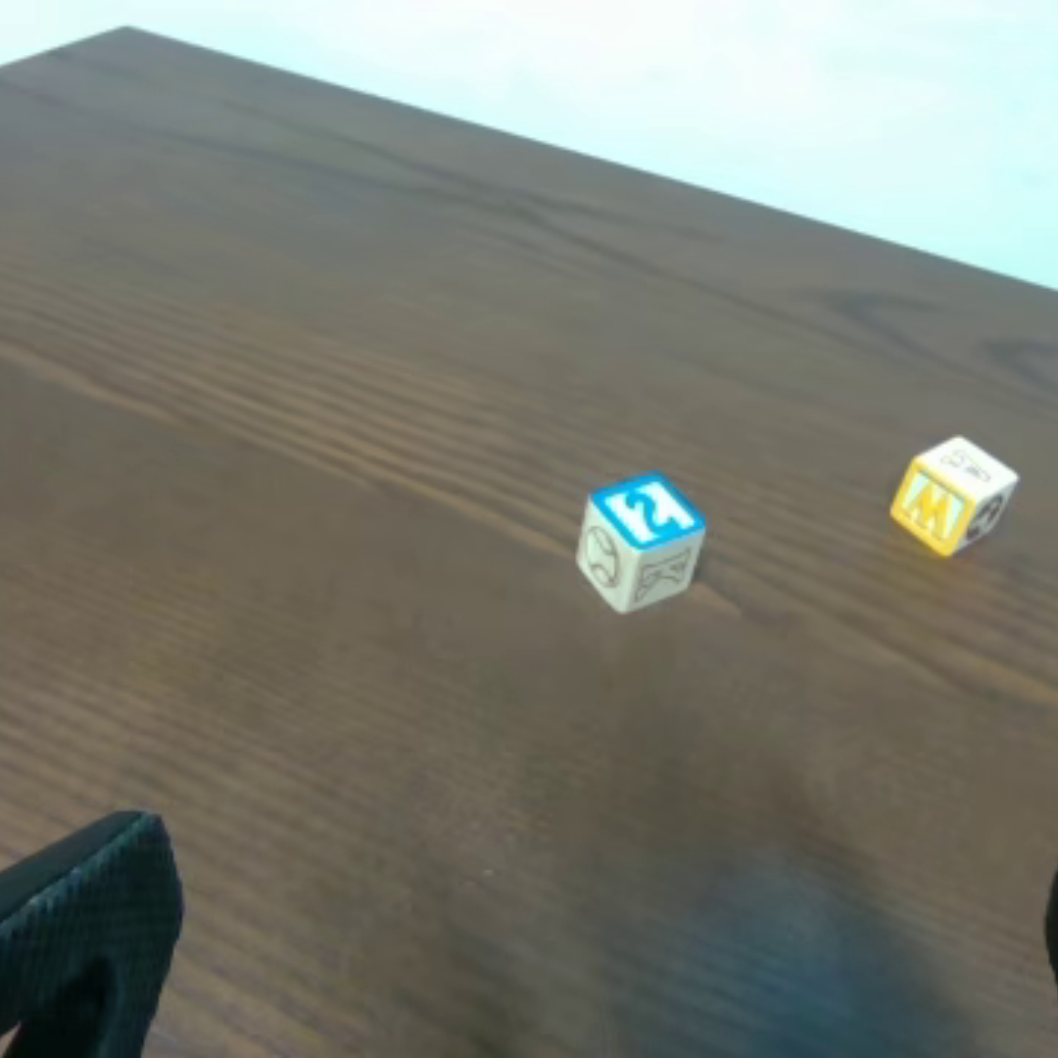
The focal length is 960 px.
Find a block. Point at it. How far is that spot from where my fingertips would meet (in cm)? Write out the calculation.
Where the fingertips would meet: at (599, 869), depth ≈ 9.5 cm
Block: at (642, 530), depth ≈ 30.3 cm
Ahead = object depth − fingertip depth = 30.3 − 9.5 = 20.8 cm
Right of the fingertips ≈ 1.1 cm
Down from the fingertips ≈ -3.4 cm
Straight-line distance = √(ahead² + right² + down²) = √(20.8² + 1.1² + (-3.4)²) = 21.1 cm
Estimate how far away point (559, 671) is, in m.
0.295
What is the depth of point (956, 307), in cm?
52.6
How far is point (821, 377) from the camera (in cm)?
45.0
